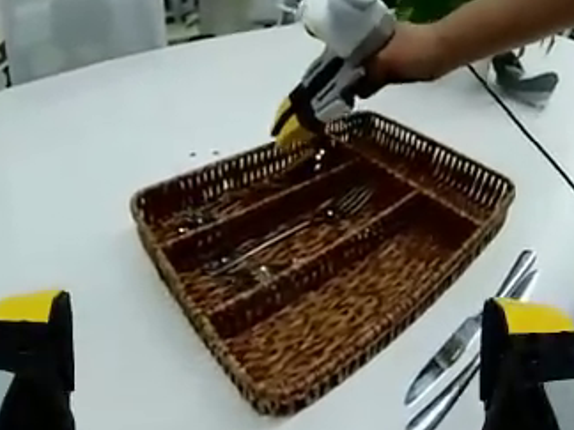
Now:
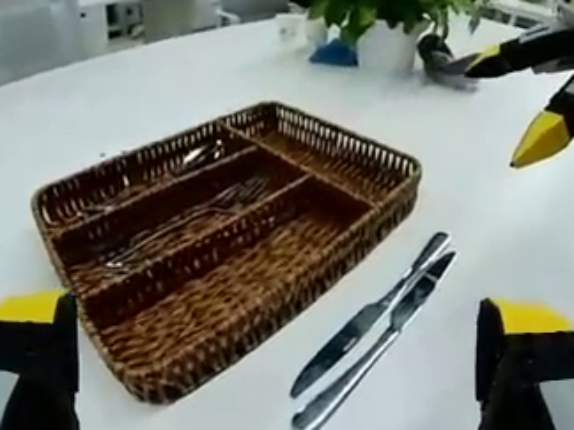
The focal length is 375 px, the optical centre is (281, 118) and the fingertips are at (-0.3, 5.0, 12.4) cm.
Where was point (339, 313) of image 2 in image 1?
[444, 326]
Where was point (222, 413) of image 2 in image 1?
[343, 423]
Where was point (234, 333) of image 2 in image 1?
[353, 346]
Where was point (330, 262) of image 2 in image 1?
[443, 278]
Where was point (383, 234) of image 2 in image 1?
[480, 250]
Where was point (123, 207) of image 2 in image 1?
[235, 216]
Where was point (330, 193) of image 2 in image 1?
[437, 210]
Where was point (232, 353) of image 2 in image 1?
[352, 365]
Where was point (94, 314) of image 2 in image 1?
[214, 327]
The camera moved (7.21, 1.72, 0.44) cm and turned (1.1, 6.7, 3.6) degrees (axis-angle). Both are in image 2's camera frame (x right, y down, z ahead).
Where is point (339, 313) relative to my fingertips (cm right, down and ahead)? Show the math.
Match in image 1: (444, 326)
Lens distortion: too large to triangulate
Depth ≈ 26.8 cm
Right of the camera ≈ 4.6 cm
Down from the camera ≈ 15.6 cm
From the fingertips = (right, down, depth) - fingertips = (4.6, 15.6, 26.8) - (-0.3, 5.0, 12.4) = (4.9, 10.6, 14.4) cm
Between the fingers? no
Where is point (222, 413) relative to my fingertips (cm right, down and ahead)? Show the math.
Match in image 1: (343, 423)
Lens distortion: too large to triangulate
Depth ≈ 18.4 cm
Right of the camera ≈ -3.8 cm
Down from the camera ≈ 19.0 cm
From the fingertips = (right, down, depth) - fingertips = (-3.8, 19.0, 18.4) - (-0.3, 5.0, 12.4) = (-3.5, 14.0, 6.0) cm
Between the fingers? no
